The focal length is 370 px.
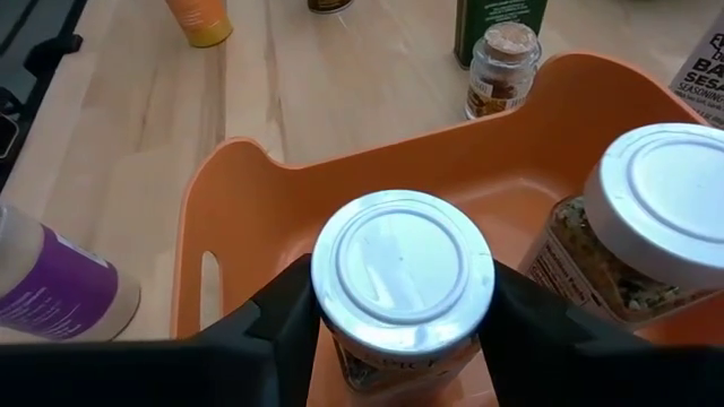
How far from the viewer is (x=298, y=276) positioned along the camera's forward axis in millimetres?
86

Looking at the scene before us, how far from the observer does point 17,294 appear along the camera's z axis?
154 mm

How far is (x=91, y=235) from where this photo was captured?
249 millimetres

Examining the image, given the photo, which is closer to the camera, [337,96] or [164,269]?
[164,269]

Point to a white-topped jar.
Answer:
(403, 271)

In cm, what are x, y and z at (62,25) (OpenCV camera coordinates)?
(-35.7, -21.4, 42.9)

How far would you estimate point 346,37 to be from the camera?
33.7cm

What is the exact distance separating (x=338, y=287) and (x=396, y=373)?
1.04 inches

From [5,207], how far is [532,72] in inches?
10.83

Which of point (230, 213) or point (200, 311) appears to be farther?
point (230, 213)

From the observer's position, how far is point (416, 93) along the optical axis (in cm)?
28.2

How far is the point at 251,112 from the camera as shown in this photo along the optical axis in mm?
296

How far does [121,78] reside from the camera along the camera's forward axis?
0.351m

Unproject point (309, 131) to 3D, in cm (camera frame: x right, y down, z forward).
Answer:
(-4.1, -5.6, 27.5)

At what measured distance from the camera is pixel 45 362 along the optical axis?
35 millimetres

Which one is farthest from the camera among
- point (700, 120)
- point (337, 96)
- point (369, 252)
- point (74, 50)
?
point (74, 50)

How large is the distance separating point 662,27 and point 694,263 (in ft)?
0.997

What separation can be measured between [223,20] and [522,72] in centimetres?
28.9
